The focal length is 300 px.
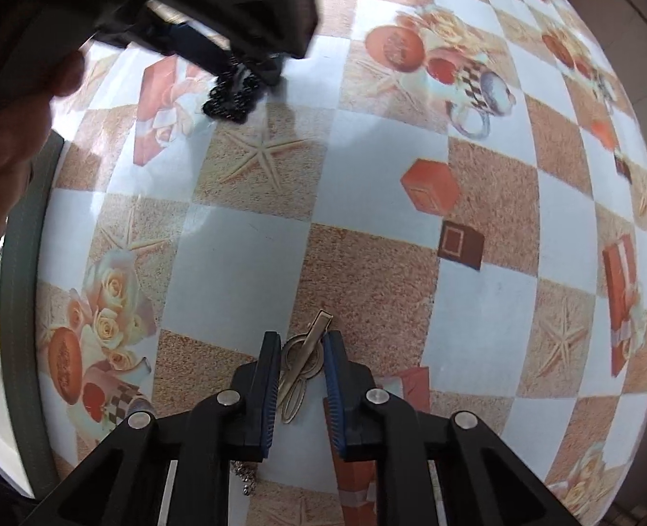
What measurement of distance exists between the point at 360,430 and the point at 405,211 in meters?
0.103

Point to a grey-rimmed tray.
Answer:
(24, 305)

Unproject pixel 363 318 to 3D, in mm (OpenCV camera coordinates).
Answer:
(18, 25, 131)

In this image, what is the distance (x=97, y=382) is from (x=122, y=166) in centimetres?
13.4

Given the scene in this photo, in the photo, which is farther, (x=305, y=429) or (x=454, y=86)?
(x=454, y=86)

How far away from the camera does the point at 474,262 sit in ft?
0.441

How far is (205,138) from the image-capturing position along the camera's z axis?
14.4 centimetres

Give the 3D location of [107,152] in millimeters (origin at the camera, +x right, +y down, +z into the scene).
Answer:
(-140, -75, 145)

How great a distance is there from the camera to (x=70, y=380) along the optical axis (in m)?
0.125

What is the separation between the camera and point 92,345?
0.420ft

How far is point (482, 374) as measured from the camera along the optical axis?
0.127 meters

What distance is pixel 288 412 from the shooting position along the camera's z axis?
0.125 metres

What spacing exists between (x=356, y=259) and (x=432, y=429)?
0.274ft

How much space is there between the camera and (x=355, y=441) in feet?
0.207

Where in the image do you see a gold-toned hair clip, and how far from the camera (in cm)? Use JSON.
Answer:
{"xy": [301, 367], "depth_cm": 12.8}

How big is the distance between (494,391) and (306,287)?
4.49 inches

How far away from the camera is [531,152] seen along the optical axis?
5.63 inches

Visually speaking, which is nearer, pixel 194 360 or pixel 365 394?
pixel 365 394
